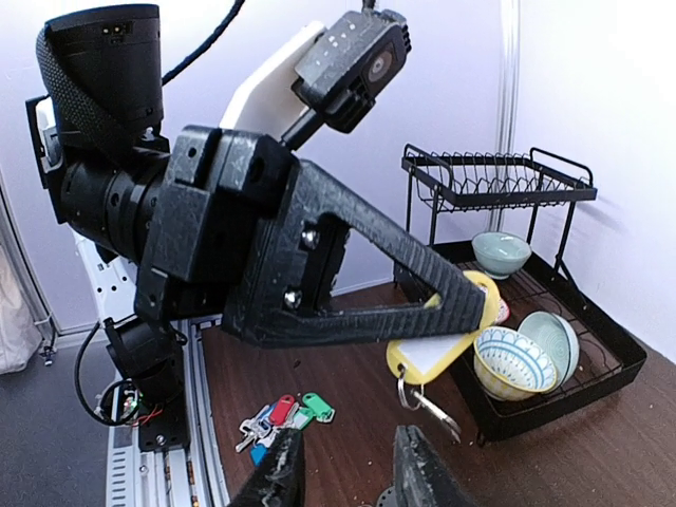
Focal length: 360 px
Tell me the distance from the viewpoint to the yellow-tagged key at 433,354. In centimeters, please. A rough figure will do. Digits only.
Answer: 12
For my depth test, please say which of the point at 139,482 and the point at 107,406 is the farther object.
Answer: point at 107,406
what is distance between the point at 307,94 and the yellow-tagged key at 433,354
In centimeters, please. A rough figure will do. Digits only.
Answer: 11
